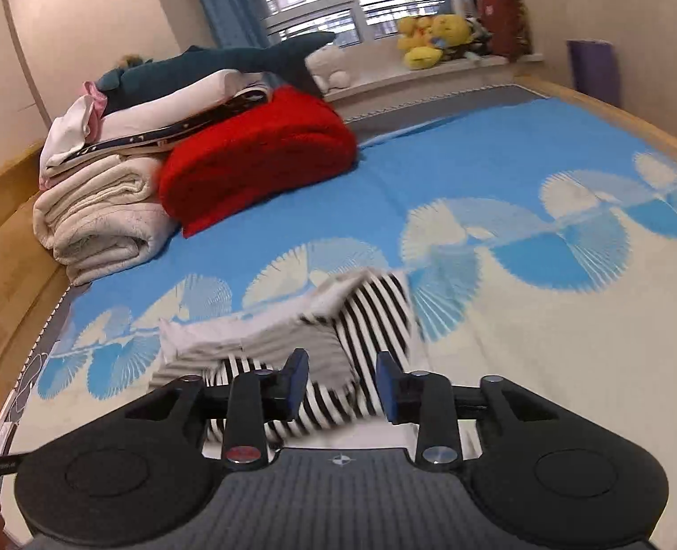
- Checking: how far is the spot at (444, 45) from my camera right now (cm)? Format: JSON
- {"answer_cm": 114.7}
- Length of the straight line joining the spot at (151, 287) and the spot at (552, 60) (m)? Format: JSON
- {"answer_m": 1.754}
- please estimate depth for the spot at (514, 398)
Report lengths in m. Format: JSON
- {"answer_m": 0.076}
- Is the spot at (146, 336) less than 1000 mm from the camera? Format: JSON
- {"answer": true}
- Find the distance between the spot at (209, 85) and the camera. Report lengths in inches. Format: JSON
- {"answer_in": 31.1}
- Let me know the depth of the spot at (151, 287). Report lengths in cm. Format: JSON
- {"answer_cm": 78.9}
